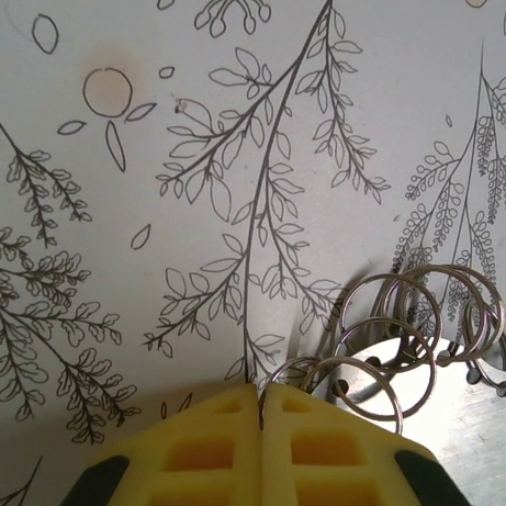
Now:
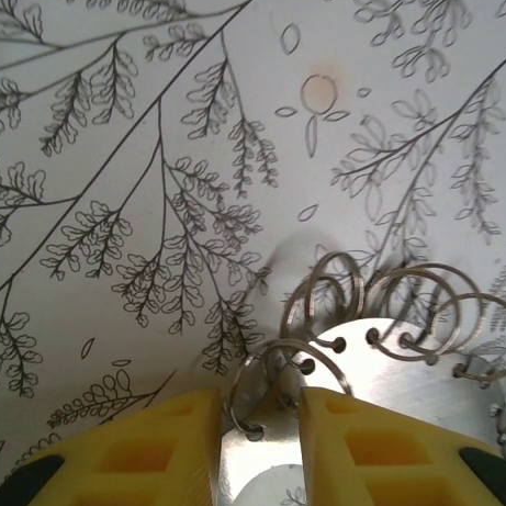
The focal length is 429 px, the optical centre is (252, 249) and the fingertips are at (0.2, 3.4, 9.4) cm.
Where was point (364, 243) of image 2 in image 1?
[225, 248]
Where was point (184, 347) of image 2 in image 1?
[43, 429]
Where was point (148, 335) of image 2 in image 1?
out of view
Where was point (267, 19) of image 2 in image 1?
[3, 17]
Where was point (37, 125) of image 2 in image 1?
out of view
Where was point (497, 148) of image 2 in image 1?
[361, 89]
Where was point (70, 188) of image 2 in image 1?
out of view
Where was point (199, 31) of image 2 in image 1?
out of view
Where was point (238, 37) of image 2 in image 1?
out of view
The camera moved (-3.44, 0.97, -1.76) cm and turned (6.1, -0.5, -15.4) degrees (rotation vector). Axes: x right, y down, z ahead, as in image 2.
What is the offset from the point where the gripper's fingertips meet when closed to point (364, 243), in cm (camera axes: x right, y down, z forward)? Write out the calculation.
Match in image 1: (225, 248)
Lens distortion: small
Corrected for the turn = (225, 248) rotated by (-6.1, 0.5, 15.4) degrees = (224, 287)
Shift in x = 224 - 364 = -140 px
Pixels from centre = 224 - 252 = -28 px
Depth = (focal length × move right - pixels from centre × move ahead) / shift = (429 × (-3.44) - (-28) × (-1.76)) / (-140) = (-1475.76 - 49.28) / (-140) = -1525.04 / (-140) = 10.9 cm
Right of the camera = (x - centre x) × depth / focal length = (364 - 252) × 10.9 / 429 = 2.8 cm
Down from the camera = (y - centre y) × depth / focal length = (243 - 249) × 10.9 / 429 = -0.2 cm
From the fingertips = (right, down, depth) - fingertips = (2.8, -0.2, 10.9) - (0.2, 3.4, 9.4) = (2.6, -3.6, 1.5) cm
Between the fingers? no
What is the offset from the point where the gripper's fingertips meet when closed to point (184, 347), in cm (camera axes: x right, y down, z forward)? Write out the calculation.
Match in image 1: (43, 429)
Lens distortion: small
Corrected for the turn = (43, 429) rotated by (-6.1, 0.5, 15.4) degrees = (-10, 418)
Shift in x = -10 - 184 = -194 px
Pixels from centre = -10 - 252 = -262 px
Depth = (focal length × move right - pixels from centre × move ahead) / shift = (429 × (-3.44) - (-262) × (-1.76)) / (-194) = (-1475.76 - 461.12) / (-194) = -1936.88 / (-194) = 10.0 cm
Right of the camera = (x - centre x) × depth / focal length = (184 - 252) × 10.0 / 429 = -1.6 cm
Down from the camera = (y - centre y) × depth / focal length = (347 - 249) × 10.0 / 429 = 2.3 cm
From the fingertips = (right, down, depth) - fingertips = (-1.6, 2.3, 10.0) - (0.2, 3.4, 9.4) = (-1.8, -1.1, 0.6) cm
Between the fingers? maybe
